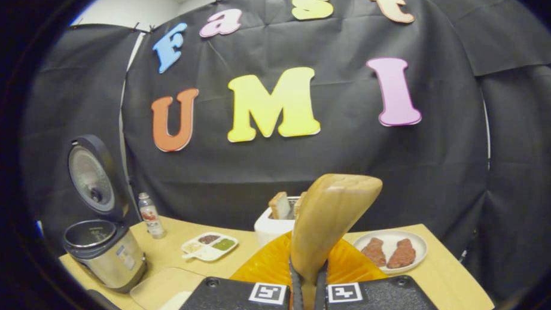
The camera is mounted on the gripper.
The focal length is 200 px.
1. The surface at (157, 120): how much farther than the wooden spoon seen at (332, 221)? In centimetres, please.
About 74.6 centimetres
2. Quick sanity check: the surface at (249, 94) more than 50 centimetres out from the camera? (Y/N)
Y
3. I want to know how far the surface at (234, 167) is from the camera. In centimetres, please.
About 73.4 centimetres
